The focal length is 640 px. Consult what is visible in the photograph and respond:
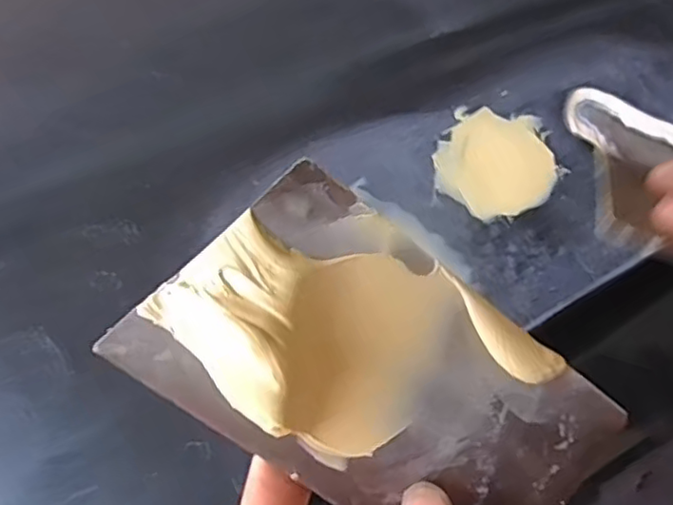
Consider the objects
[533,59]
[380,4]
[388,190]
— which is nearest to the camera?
[388,190]

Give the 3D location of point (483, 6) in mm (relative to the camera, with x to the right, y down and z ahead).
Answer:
(109, -182, 466)

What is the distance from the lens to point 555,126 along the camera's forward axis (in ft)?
1.268

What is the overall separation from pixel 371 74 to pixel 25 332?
0.843ft

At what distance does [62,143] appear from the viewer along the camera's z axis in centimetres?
43.0

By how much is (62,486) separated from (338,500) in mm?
169

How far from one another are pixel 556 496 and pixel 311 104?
0.298 meters

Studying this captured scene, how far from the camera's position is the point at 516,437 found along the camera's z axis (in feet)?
0.619

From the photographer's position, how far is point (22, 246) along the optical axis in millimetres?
385

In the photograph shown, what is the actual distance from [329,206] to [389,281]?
2.7 cm

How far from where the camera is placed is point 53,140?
43.3 centimetres

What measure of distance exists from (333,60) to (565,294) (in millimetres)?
230

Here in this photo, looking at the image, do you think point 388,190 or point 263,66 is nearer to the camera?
point 388,190

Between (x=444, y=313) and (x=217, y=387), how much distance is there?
65mm

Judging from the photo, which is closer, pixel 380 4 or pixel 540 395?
pixel 540 395

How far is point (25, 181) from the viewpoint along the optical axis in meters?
0.415

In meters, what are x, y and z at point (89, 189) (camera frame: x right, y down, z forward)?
(-0.147, -0.037, 0.402)

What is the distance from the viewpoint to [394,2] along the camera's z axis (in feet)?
1.553

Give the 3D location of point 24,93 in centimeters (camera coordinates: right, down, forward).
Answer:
(-21.3, -10.9, 46.5)

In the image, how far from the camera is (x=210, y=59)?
1.504 feet

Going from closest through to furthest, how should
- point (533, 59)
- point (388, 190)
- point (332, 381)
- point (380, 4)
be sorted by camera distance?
point (332, 381), point (388, 190), point (533, 59), point (380, 4)

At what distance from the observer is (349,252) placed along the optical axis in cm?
17.5
